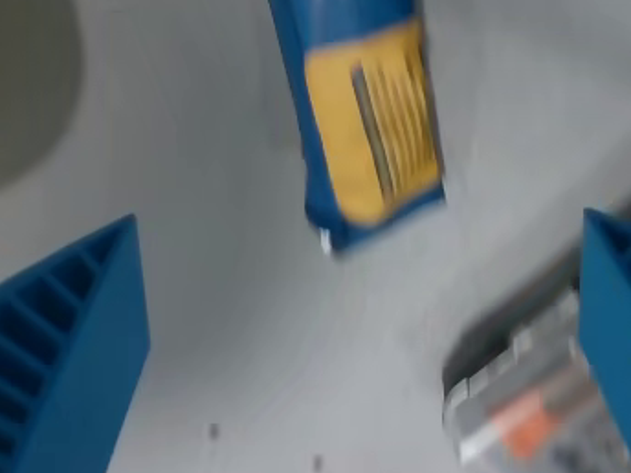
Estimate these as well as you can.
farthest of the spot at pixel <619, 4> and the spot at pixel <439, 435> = spot at pixel <439, 435>
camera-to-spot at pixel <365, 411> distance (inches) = 14
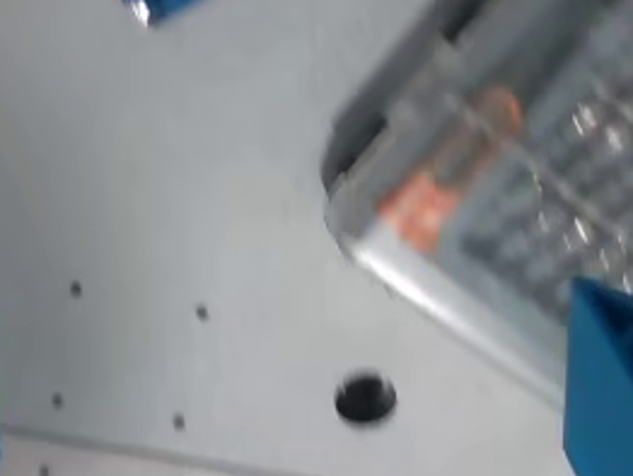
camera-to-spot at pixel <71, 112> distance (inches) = 15
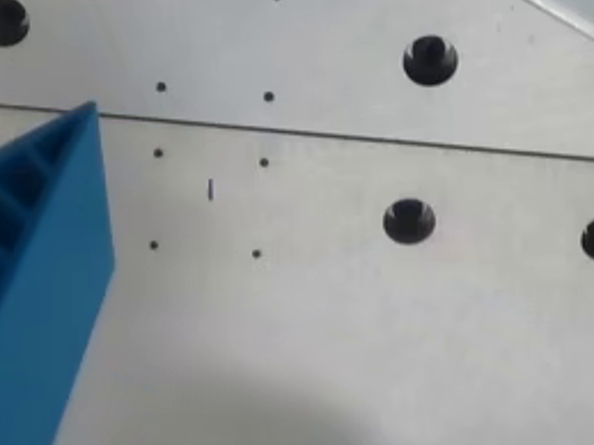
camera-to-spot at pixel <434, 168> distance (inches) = 19
